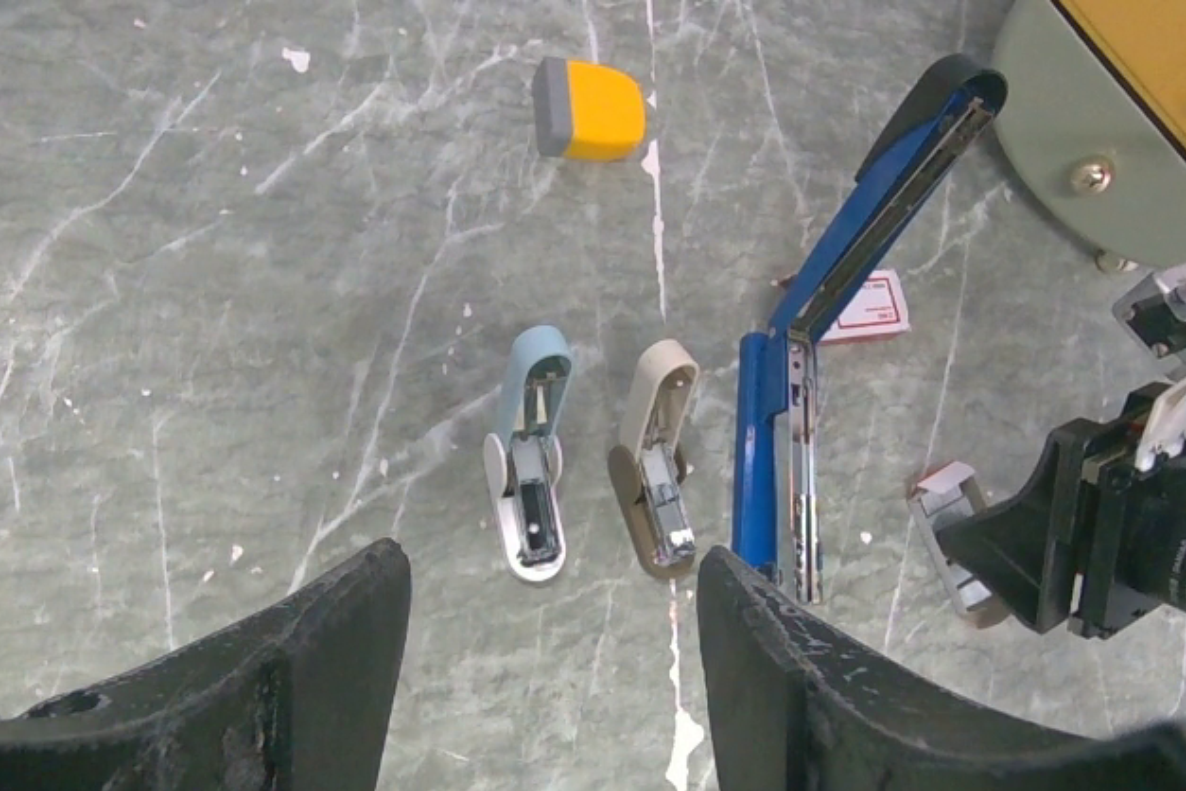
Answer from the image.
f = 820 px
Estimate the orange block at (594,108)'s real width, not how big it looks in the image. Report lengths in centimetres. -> 5.6 centimetres
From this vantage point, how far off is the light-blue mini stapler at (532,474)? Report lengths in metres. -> 0.352 metres
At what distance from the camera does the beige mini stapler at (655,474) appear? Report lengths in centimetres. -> 37.2 centimetres
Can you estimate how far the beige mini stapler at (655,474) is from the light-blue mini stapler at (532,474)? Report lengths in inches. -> 2.3 inches
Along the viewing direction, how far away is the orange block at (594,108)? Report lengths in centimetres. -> 39.5 centimetres
